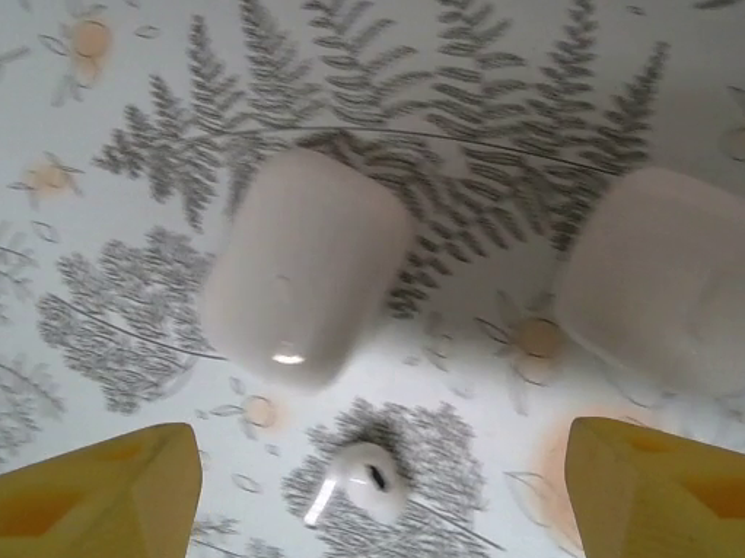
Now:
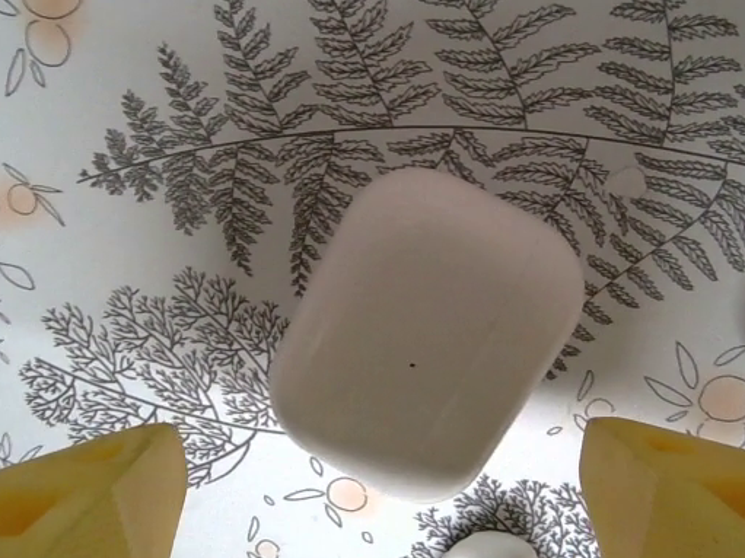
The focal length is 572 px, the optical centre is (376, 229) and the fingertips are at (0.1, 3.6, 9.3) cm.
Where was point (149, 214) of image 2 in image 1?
[135, 188]
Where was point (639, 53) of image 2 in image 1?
[459, 77]
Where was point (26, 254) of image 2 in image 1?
[53, 215]
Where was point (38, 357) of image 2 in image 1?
[51, 293]
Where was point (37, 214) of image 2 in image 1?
[64, 188]
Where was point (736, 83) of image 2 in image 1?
[526, 98]
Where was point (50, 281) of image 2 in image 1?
[66, 236]
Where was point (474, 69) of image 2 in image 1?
[351, 88]
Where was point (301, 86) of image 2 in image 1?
[239, 100]
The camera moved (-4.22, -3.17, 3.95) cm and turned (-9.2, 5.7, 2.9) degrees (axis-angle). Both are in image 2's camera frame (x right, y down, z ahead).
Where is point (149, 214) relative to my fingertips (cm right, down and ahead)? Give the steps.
Same point in image 1: (135, 188)
Lens distortion: small
With the camera's turn undone = (135, 188) rotated by (9.2, -5.7, -2.9) degrees = (54, 104)
Parallax in y = 104 - 214 = -110 px
Pixels from centre = 104 - 229 = -125 px
Depth = (focal length * move down - pixels from centre * move ahead) / parallax = (572 * (-3.17) - (-125) * 3.95) / (-110) = (-1813.24 - (-493.75)) / (-110) = -1319.49 / (-110) = 12.0 cm
Right of the camera = (x - centre x) * depth / focal length = (149 - 376) * 12.0 / 572 = -4.8 cm
Down from the camera = (y - centre y) * depth / focal length = (214 - 229) * 12.0 / 572 = -0.3 cm
Offset = (right, down, depth) - fingertips = (-4.8, -0.3, 12.0) - (0.1, 3.6, 9.3) = (-4.9, -3.9, 2.7) cm
Would the fingertips close on that exact spot? no
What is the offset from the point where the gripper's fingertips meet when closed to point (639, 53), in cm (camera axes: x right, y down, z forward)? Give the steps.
Same point in image 1: (459, 77)
Lens distortion: small
With the camera's turn undone = (459, 77) rotated by (9.2, -5.7, -2.9) degrees = (394, -28)
Parallax in x = 394 - 639 = -245 px
Pixels from centre = 394 - 376 = 18 px
Depth = (focal length * move right - pixels from centre * move ahead) / parallax = (572 * (-4.22) - 18 * 3.95) / (-245) = (-2413.84 - 71.1) / (-245) = -2484.94 / (-245) = 10.1 cm
Right of the camera = (x - centre x) * depth / focal length = (639 - 376) * 10.1 / 572 = 4.6 cm
Down from the camera = (y - centre y) * depth / focal length = (53 - 229) * 10.1 / 572 = -3.1 cm
Offset = (right, down, depth) - fingertips = (4.6, -3.1, 10.1) - (0.1, 3.6, 9.3) = (4.5, -6.7, 0.8) cm
Would the fingertips close on that exact spot? no
